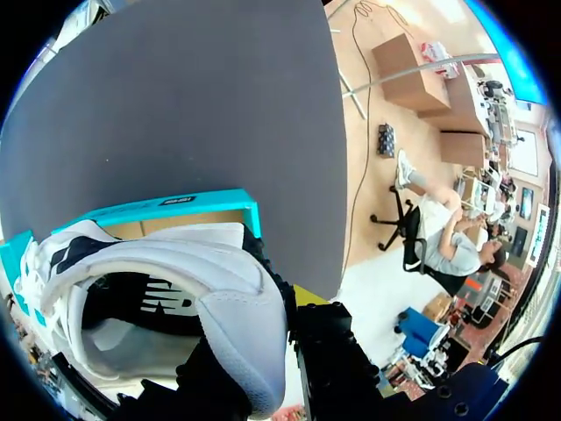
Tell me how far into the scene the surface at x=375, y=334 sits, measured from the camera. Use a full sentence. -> In camera coordinates, the surface at x=375, y=334 has a depth of 208.5 cm.
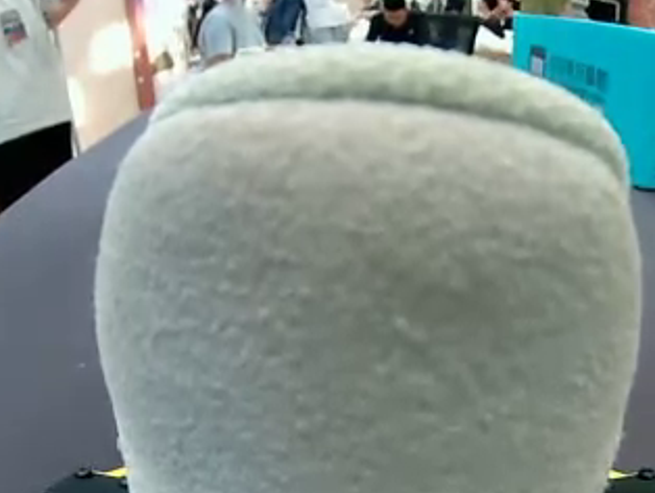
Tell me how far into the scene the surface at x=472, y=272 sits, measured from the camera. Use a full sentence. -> In camera coordinates, the surface at x=472, y=272 has a depth of 4.0 cm.
